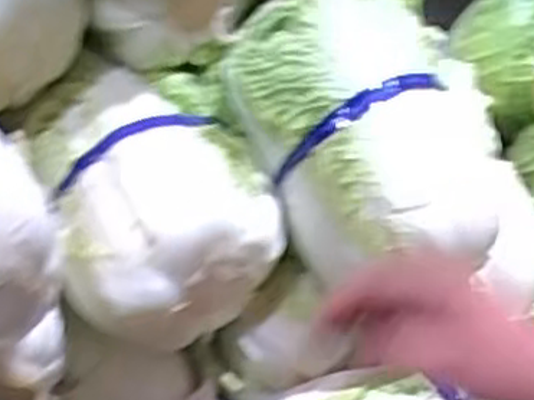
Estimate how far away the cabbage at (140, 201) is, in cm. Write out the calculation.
Endpoints: (24, 123), (250, 299)
Real size ~ 20.8 cm
Apparent size = sqrt((250 - 24)**2 + (299 - 123)**2) = 286 px
Focal length ~ 950 px
Distance from the camera = focal length * real size / apparent size = 950 * 20.8 / 286 = 69.1 cm
